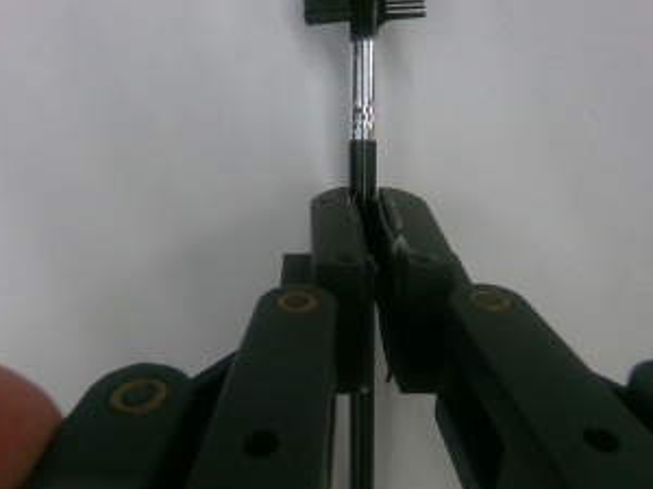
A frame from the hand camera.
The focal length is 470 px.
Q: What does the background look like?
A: A plain, pale grey surface
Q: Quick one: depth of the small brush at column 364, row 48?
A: approximately 9.9 centimetres
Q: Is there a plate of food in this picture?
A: No, there is no plate of food here.
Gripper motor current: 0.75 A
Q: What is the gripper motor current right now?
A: 0.75 A
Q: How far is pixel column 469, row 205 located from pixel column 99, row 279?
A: approximately 9.1 centimetres
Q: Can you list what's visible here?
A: A thin black stick with a shiny silver band and a dark bristly tip, black gripper jaws, and a rounded reddish shape at the left edge.
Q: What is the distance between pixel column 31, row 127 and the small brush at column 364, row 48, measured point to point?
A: approximately 8.1 centimetres
